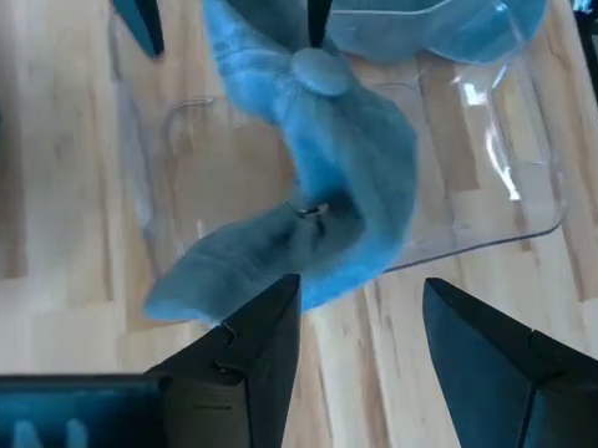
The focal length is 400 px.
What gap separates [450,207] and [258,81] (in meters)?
0.256

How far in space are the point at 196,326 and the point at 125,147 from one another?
13.4 cm

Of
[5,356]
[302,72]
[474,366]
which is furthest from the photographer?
[5,356]

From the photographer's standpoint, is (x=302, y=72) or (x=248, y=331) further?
(x=302, y=72)

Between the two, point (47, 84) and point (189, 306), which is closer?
point (189, 306)

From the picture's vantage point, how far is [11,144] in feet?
0.904

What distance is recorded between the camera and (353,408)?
297mm

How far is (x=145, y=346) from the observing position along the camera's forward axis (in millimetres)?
272

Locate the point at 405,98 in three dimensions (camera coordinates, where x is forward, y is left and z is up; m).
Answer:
(0.358, -0.097, 0.113)

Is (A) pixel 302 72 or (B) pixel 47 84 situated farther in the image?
(B) pixel 47 84

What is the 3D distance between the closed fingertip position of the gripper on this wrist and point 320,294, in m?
0.047

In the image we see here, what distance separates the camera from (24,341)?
0.258 metres

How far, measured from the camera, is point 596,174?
1.316 ft

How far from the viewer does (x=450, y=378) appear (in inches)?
3.35

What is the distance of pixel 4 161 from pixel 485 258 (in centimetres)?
36.9

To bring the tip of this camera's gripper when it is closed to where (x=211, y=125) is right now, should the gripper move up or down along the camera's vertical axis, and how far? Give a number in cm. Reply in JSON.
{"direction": "up", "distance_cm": 9.4}

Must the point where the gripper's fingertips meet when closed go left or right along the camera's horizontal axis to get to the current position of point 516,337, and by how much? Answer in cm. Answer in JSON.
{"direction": "right", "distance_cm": 1.8}

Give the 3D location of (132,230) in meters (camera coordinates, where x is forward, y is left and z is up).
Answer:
(0.284, 0.112, -0.005)

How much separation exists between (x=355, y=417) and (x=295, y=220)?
195mm

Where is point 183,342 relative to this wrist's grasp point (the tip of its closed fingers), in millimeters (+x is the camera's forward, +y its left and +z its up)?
(170, 97, -60)

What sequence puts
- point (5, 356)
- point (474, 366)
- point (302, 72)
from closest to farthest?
point (474, 366) → point (302, 72) → point (5, 356)

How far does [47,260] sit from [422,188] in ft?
0.929

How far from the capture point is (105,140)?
0.290 meters

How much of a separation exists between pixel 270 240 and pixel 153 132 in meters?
0.174

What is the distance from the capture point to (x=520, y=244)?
14.21 inches

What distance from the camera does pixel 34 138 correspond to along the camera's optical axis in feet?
0.916

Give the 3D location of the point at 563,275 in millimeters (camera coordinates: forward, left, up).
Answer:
(367, -257, -50)
